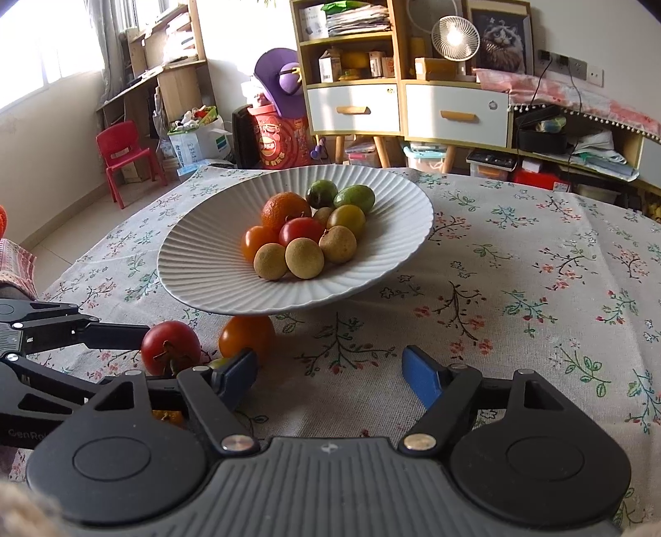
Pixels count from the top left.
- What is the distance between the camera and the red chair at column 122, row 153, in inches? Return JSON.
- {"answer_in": 48.5}
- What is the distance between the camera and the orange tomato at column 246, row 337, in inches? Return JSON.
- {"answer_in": 4.9}
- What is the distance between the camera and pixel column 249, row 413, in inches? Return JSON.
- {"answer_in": 4.4}
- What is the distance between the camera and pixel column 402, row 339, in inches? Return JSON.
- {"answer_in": 5.3}
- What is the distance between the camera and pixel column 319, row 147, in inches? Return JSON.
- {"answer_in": 38.7}
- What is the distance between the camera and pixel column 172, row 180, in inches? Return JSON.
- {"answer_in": 51.8}
